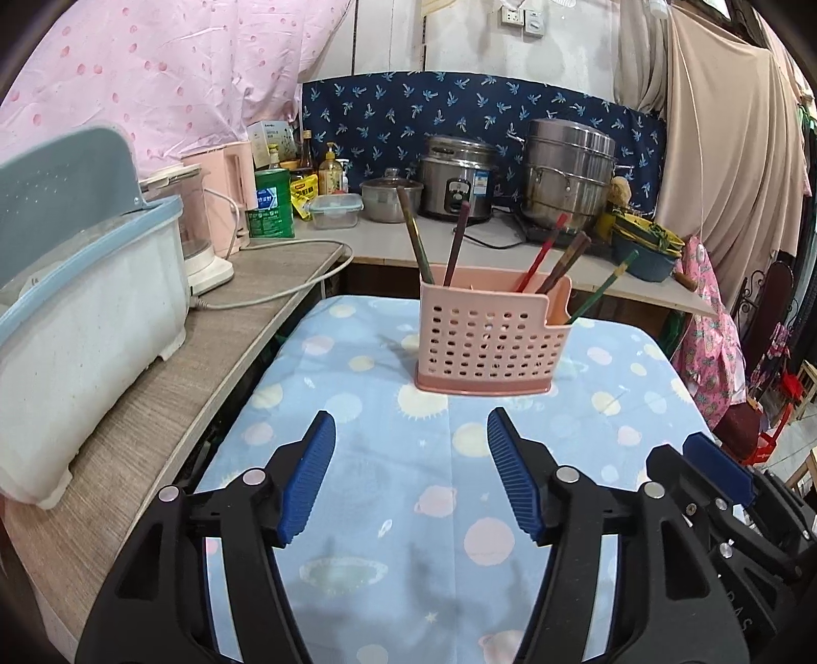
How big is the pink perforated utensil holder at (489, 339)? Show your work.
True size: about 15.9 cm
Opposite edges: (490, 395), (498, 269)
Size in the image = sqrt((498 - 490)^2 + (395 - 269)^2) = 126 px
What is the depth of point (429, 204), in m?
0.901
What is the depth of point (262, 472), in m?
0.072
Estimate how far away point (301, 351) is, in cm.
44.4
